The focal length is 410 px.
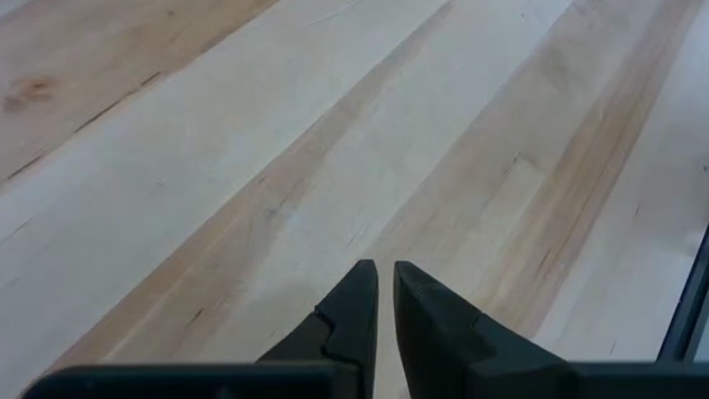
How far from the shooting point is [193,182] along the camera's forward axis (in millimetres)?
133

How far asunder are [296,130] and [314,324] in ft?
0.311

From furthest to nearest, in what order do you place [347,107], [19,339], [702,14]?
[702,14], [347,107], [19,339]

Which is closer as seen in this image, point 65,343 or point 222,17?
point 65,343

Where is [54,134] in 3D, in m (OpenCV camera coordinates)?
(-0.090, -0.020, 0.121)

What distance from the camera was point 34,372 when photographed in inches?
4.24

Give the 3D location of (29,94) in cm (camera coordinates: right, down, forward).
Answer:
(-9.7, -3.1, 12.1)

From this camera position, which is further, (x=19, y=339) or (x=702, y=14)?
(x=702, y=14)

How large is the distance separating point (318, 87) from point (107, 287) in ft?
0.321

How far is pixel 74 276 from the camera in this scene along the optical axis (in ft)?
0.379

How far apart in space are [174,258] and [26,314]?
40mm

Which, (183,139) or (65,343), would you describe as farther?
(183,139)

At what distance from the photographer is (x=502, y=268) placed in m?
0.170

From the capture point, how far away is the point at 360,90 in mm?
163

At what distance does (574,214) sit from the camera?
191 millimetres

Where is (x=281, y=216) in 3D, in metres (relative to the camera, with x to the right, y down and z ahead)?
(-0.025, 0.006, 0.141)

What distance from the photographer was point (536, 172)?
0.188m

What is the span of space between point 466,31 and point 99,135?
0.515ft

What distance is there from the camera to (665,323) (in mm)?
198

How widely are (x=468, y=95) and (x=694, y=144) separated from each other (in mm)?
155

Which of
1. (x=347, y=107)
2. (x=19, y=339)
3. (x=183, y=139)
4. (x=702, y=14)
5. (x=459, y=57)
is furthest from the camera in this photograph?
(x=702, y=14)

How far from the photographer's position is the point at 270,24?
0.155m

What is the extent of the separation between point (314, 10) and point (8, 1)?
0.099 metres
